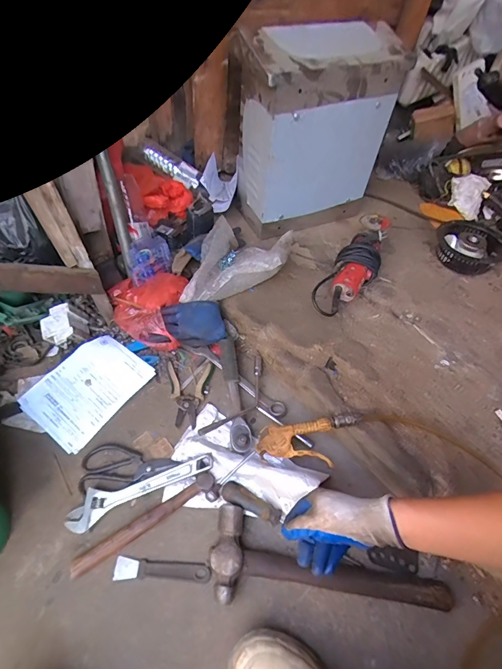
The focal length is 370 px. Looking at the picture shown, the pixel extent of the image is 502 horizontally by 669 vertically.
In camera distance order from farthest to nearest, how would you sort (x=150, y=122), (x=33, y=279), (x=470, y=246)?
(x=150, y=122) → (x=470, y=246) → (x=33, y=279)

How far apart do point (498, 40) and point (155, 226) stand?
1230mm

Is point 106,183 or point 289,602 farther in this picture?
point 106,183

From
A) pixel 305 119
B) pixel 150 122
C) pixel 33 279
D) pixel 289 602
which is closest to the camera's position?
pixel 289 602

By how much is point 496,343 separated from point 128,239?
841mm

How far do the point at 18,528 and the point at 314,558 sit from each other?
0.468 meters

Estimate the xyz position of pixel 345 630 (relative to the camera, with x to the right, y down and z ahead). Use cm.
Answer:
(13.6, 43.0, 53.9)

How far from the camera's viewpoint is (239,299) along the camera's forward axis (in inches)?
32.72

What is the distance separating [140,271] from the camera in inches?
31.61

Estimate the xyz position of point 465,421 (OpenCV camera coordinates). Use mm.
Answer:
(397, 161, 689)

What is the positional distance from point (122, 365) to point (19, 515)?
0.981ft

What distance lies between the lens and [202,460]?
0.659 m

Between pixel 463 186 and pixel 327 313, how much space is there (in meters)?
0.669

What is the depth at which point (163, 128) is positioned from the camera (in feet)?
3.416

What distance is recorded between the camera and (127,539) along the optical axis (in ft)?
1.874

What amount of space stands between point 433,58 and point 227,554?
1.396m

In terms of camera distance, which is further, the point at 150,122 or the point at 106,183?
the point at 150,122

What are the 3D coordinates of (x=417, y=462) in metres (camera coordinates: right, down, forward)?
(0.285, 0.219, 0.635)

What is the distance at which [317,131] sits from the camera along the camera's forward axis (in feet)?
2.593

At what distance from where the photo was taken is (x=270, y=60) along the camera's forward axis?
2.191 feet

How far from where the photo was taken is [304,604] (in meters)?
0.556

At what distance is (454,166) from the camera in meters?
1.150

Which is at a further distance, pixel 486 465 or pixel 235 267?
pixel 235 267
